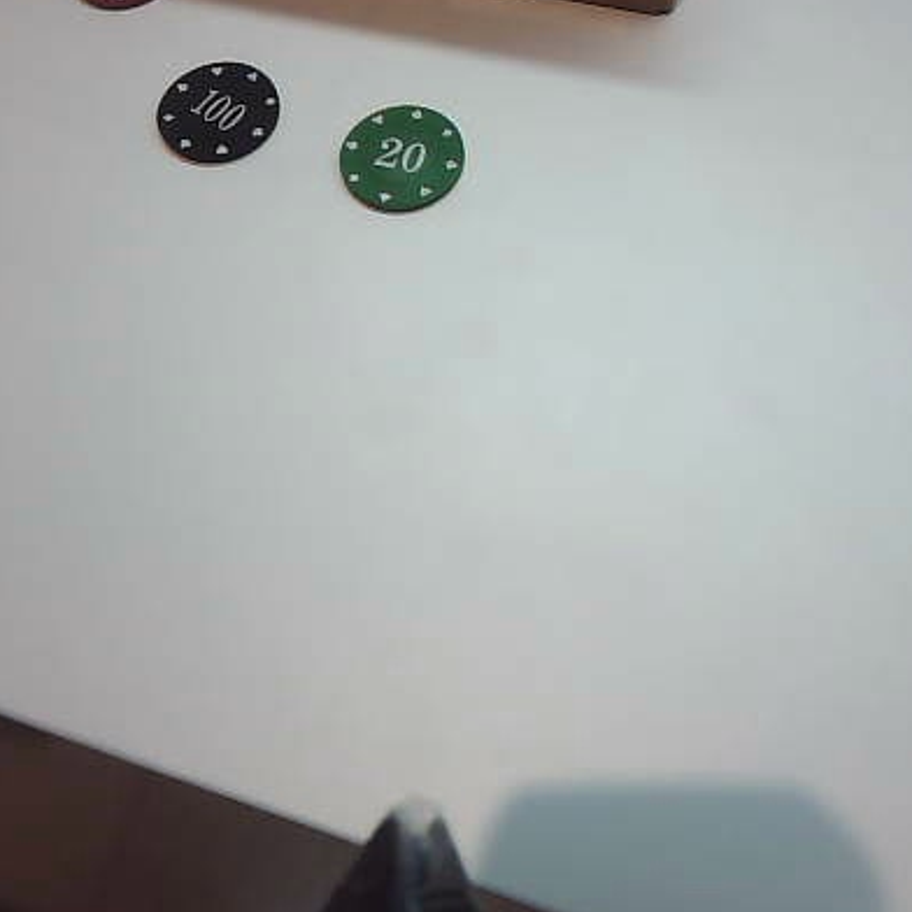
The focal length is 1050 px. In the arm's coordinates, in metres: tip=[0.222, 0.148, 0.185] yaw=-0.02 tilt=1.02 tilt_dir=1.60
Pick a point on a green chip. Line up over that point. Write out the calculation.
Green chip: pixel (403, 159)
Where the gripper would land: (523, 901)
Error right in the image ≈ -0.040 m
Error up in the image ≈ 0.205 m
Image right, in the arm's axes = (cos(yaw), sin(yaw)) = (cos(-0.02), sin(-0.02)) = (1.000, -0.020)
Image up, in the arm's axes = (-sin(yaw), cos(yaw)) = (0.020, 1.000)
Move = error right × image right + error up × image up = -0.040 × (1.000, -0.020) + 0.205 × (0.020, 1.000) = (-0.036, 0.206) m
Goal = tip + move = (0.222, 0.148) + (-0.036, 0.206) = (0.186, 0.354) m
Distance to move = √((-0.036)² + 0.206²) = 0.209 m
Lined up before the move (within 0.02 m)? 0.209 ≥ 0.02, so no
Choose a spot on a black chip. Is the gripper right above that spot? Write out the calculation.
Black chip: pixel (219, 112)
Where the gripper would land: (523, 901)
Error right in the image ≈ -0.101 m
Error up in the image ≈ 0.225 m
Image right, in the arm's axes = (cos(yaw), sin(yaw)) = (cos(-0.02), sin(-0.02)) = (1.000, -0.020)
Image up, in the arm's axes = (-sin(yaw), cos(yaw)) = (0.020, 1.000)
Move = error right × image right + error up × image up = -0.101 × (1.000, -0.020) + 0.225 × (0.020, 1.000) = (-0.097, 0.227) m
Goal = tip + move = (0.222, 0.148) + (-0.097, 0.227) = (0.125, 0.375) m
Distance to move = √((-0.097)² + 0.227²) = 0.247 m
Lined up (within 0.02 m)? 0.247 ≥ 0.02, so no
